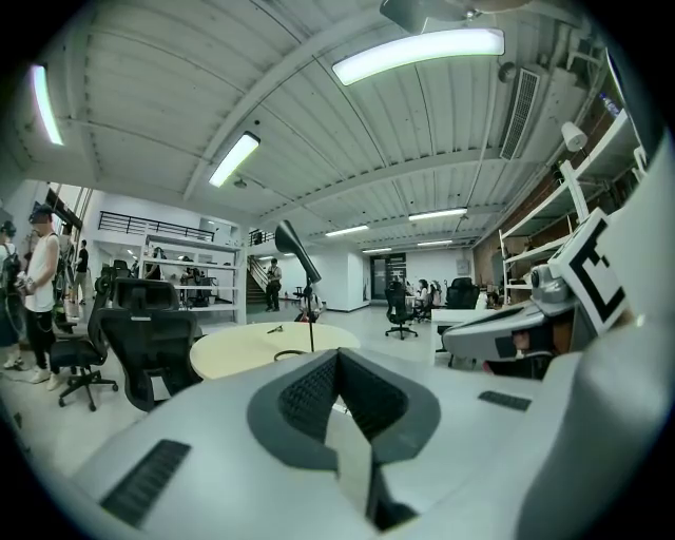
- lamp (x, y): (295,250)
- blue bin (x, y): no blue bin in this image
